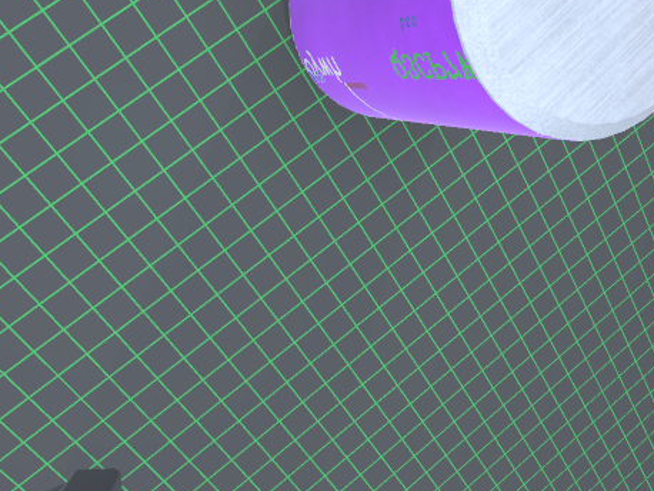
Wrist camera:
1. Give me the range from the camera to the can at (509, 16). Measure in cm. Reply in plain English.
The z-distance from the camera to the can at (509, 16) is 12.9 centimeters.
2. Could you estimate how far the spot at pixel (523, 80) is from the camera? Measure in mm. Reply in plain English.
The estimated depth of the spot at pixel (523, 80) from the camera is 134 millimeters.
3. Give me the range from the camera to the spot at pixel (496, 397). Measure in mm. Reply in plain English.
The spot at pixel (496, 397) sits 297 millimeters from the camera.
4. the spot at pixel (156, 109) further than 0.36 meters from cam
no
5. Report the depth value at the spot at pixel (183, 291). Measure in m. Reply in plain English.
Seen from the camera, the spot at pixel (183, 291) lies at a depth of 0.232 meters.
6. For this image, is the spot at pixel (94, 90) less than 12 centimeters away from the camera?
no
